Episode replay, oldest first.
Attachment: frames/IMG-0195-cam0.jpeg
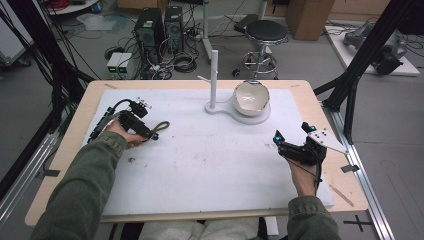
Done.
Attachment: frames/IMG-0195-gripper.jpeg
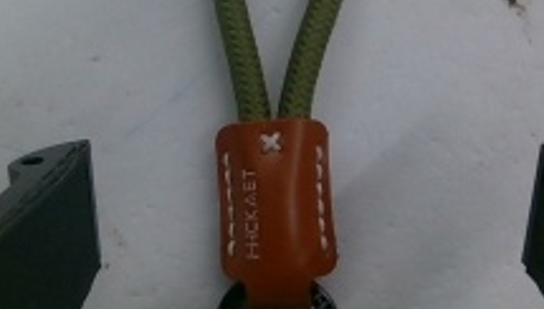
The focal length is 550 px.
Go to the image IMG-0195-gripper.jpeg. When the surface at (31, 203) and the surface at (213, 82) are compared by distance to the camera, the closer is the surface at (31, 203).
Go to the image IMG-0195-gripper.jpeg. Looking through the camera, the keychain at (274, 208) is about 4.4 in away.
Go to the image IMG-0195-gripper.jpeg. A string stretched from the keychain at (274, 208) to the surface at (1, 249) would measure 2.2 in.
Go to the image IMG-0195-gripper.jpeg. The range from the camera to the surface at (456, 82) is 5.3 in.
